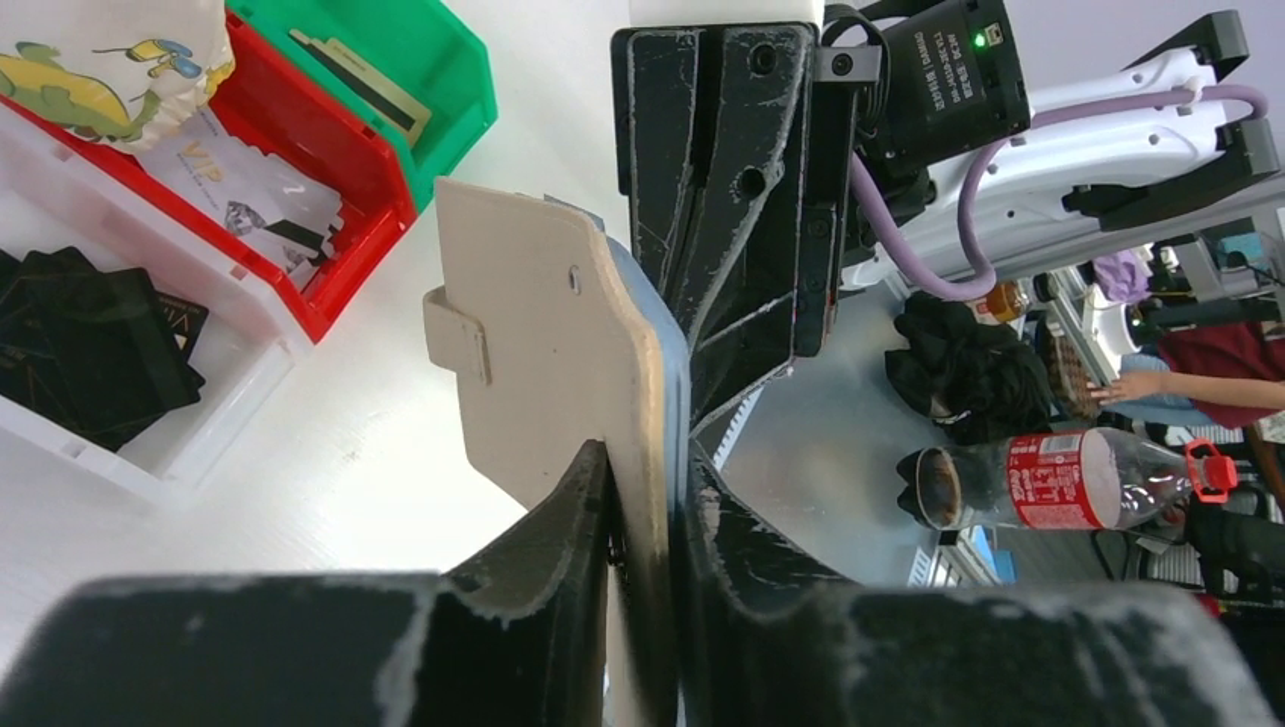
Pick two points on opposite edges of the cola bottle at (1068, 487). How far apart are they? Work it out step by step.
True span ≈ 10.1 cm
Edges: (1068, 433), (1068, 529)
Span in the image = 529 - 433 = 96 px
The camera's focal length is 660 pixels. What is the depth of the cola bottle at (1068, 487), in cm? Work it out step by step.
Distance = focal length × true span / span in the image = 660 × 10.1 / 96 = 69.4 cm
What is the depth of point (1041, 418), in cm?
92.1
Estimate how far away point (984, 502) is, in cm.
77.2
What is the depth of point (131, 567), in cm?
35.7
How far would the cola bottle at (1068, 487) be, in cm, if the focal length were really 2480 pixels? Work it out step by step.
Distance = focal length × true span / span in the image = 2480 × 10.1 / 96 = 260.9 cm
